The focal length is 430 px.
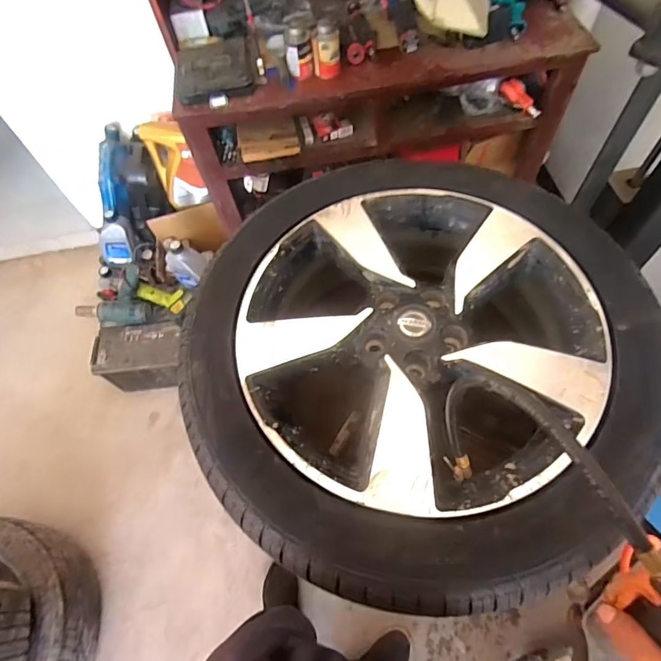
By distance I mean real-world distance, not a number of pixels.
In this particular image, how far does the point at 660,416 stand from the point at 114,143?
5.262 ft

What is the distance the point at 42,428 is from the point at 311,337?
1.322m

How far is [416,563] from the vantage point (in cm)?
44.6

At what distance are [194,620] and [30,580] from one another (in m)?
0.445

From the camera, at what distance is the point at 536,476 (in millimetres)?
475

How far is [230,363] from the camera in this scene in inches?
22.55

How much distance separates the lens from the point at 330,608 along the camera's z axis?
1.202 metres

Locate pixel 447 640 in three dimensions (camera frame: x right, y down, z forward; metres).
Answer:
(0.315, 0.831, 1.152)

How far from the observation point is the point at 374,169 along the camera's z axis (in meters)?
0.697

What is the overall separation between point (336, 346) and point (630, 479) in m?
0.369

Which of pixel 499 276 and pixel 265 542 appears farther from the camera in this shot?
pixel 499 276

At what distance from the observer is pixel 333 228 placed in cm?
67.0

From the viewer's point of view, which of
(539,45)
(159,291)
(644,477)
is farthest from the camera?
(159,291)

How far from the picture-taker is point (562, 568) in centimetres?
44.2

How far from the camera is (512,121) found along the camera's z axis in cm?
119.2

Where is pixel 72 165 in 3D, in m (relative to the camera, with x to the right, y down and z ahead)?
(-1.013, -0.647, 1.688)

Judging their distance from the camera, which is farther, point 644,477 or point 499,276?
point 499,276

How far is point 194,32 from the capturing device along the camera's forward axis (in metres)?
1.154

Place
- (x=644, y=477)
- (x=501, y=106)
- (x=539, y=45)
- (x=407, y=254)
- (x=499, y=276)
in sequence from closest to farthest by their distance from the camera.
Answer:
(x=644, y=477) → (x=499, y=276) → (x=407, y=254) → (x=539, y=45) → (x=501, y=106)

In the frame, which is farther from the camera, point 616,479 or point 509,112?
point 509,112

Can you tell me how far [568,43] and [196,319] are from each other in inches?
43.90

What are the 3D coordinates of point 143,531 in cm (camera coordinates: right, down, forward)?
(-57.4, 61.9, 132.1)

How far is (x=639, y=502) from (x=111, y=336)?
4.812 ft
